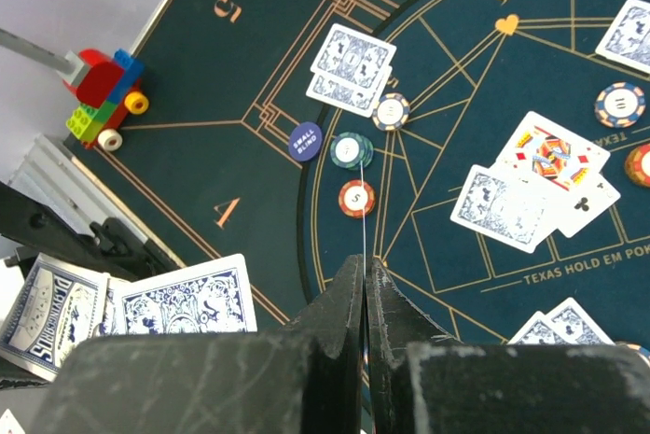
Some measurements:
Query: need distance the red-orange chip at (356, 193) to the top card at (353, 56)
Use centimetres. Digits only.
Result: 16.5
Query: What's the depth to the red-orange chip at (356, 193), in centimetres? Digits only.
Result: 44.4
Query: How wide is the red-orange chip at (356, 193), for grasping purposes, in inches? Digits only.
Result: 1.6
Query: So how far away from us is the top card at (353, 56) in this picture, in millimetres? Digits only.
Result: 473
